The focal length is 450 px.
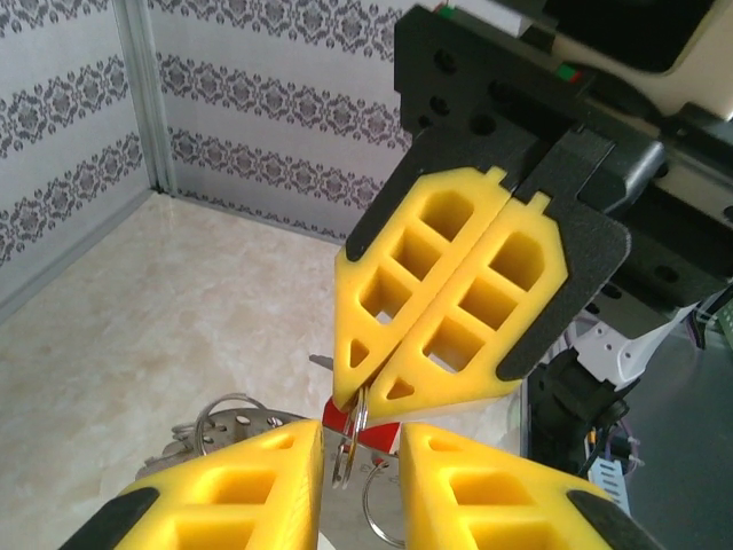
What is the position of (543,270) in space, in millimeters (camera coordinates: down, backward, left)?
(-2, -97, -40)

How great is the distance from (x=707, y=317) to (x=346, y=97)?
723 millimetres

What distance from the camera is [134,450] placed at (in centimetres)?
50.4

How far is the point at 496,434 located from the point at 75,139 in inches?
29.86

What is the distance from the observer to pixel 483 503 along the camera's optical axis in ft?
0.243

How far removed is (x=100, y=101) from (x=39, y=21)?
144mm

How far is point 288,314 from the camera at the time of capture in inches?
26.85

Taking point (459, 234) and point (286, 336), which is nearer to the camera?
point (459, 234)

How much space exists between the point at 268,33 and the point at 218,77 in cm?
12.5

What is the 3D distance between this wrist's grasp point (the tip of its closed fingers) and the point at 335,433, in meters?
0.027

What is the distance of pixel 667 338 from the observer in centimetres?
74.6

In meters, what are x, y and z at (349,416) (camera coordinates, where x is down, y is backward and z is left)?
(0.035, -0.115, 0.002)

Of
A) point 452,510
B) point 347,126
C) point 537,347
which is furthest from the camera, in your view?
point 347,126

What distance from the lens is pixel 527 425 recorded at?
58.5 centimetres

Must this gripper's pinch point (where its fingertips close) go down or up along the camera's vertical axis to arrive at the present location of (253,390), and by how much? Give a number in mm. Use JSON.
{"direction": "down", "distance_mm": 109}

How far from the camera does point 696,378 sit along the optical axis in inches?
27.12

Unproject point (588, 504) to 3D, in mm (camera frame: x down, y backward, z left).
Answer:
(31, -61, -31)

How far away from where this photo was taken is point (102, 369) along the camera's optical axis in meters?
0.573

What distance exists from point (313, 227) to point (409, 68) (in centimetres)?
78.7

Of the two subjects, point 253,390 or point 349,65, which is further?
point 349,65

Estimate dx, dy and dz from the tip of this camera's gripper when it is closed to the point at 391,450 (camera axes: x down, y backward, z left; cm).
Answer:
(1.3, -2.9, -0.8)

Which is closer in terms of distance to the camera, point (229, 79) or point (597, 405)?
point (597, 405)

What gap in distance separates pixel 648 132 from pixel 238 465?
0.113 metres

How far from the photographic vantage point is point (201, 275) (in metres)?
0.718

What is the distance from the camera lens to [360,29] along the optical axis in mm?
647

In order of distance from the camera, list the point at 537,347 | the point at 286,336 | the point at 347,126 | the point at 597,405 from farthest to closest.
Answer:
the point at 347,126 → the point at 286,336 → the point at 597,405 → the point at 537,347

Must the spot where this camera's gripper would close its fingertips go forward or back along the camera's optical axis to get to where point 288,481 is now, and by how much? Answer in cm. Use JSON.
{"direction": "back", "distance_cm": 2.7}
